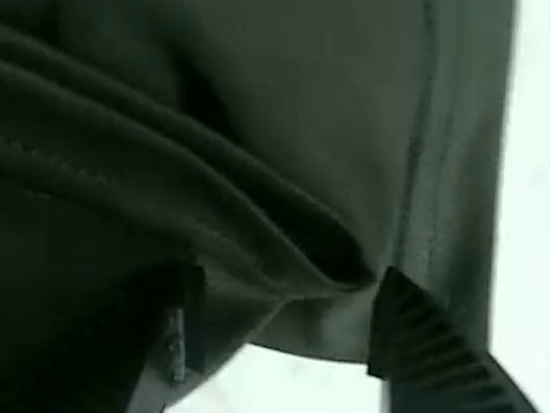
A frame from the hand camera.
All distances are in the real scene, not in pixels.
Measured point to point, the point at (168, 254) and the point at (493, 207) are 6.0cm apart.
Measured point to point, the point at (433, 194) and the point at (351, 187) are 1.5cm apart.
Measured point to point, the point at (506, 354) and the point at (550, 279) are 1.8cm apart.
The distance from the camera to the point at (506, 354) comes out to 15.0cm.
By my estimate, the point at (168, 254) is 13.6cm from the camera.
